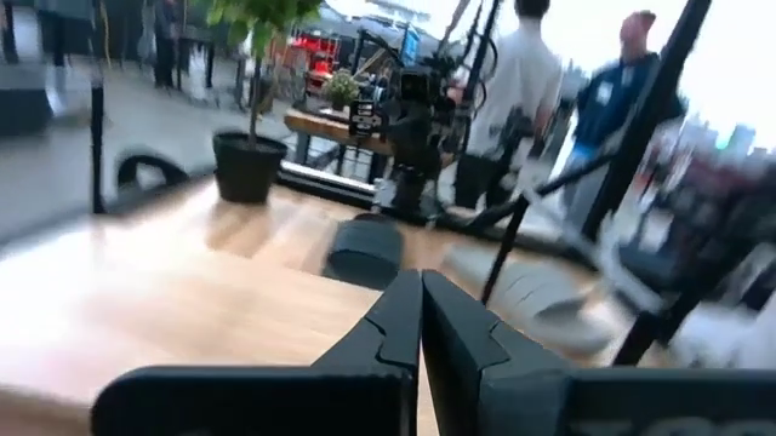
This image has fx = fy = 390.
Q: To push the light grey slide at (537, 300) off the nearer of the photo's left and right edges, which side of it do I poke, left or right?
A: left
Q: Is it false that the light grey slide at (537, 300) sits left of the photo's centre?
A: yes
